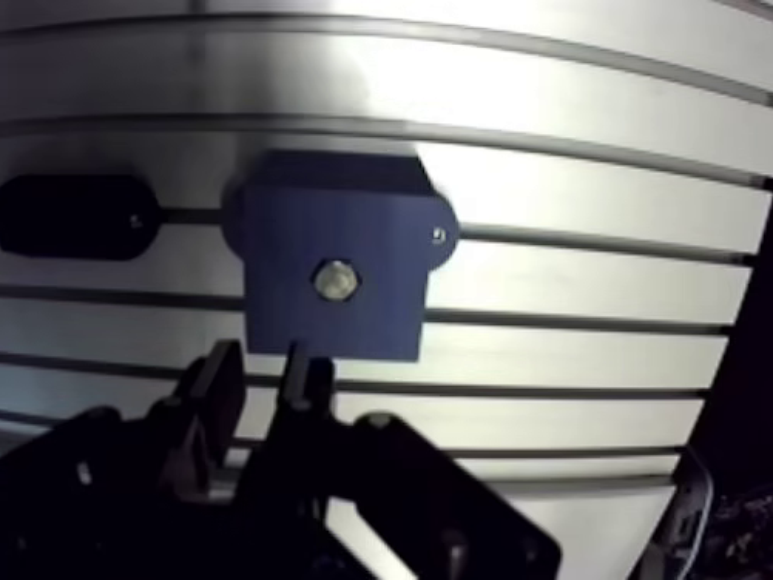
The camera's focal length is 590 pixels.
Operator: If the length of the bolt at x=337, y=283 is found by multiplying the length of the small black holder at x=67, y=216 by some factor, would a factor bigger than 1 be wrong?
Robot: yes
Operator: To back away from the small black holder at x=67, y=216, should the gripper move toward the left or right side of the image?
Robot: right
Operator: With a close-up lens at one fixed working distance, which of the bolt at x=337, y=283 or the small black holder at x=67, y=216 would take less scanning to image completely?
Robot: the bolt
Operator: Sorting the image centre and the small black holder at x=67, y=216 by x ascending, which comes first, the object or the centre?
Robot: the object
